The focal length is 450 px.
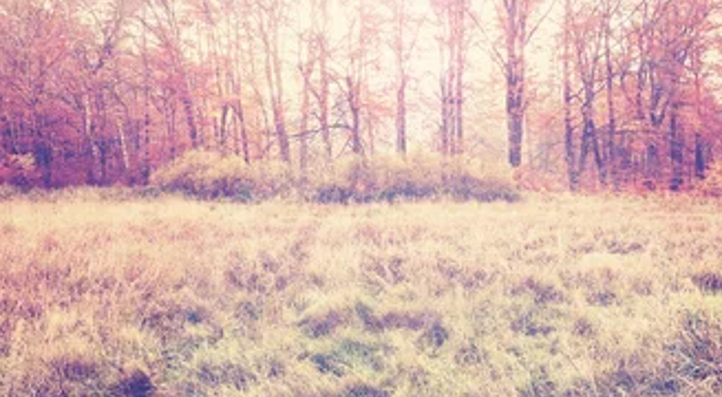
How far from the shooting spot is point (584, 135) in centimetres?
1944

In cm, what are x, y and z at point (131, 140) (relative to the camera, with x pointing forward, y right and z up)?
(2835, -1308, 364)

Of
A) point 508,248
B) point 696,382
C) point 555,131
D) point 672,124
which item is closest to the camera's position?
point 696,382

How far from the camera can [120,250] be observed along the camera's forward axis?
23.8ft

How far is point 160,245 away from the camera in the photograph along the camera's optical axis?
25.2 feet

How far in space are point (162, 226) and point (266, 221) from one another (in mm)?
1897

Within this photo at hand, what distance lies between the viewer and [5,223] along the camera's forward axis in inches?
376

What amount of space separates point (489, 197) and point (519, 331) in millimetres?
10648

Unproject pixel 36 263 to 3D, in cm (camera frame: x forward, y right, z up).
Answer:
(677, -420, -80)

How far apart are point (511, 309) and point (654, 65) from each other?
19933mm

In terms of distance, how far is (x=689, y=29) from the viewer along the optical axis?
17.8 metres

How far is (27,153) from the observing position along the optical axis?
23.7 metres

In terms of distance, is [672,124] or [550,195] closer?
[550,195]

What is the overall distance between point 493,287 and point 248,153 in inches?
844

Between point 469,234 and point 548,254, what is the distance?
5.37 feet

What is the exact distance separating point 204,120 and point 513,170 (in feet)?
61.0

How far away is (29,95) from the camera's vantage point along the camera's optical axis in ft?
73.8

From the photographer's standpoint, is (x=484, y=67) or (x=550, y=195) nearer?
(x=550, y=195)

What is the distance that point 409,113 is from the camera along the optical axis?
2560cm

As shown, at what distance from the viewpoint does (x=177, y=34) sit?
24650 mm

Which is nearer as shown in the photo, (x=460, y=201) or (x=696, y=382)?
(x=696, y=382)

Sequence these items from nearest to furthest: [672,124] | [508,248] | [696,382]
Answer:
[696,382]
[508,248]
[672,124]

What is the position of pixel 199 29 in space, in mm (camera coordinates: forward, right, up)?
(24879, -8393, 9206)
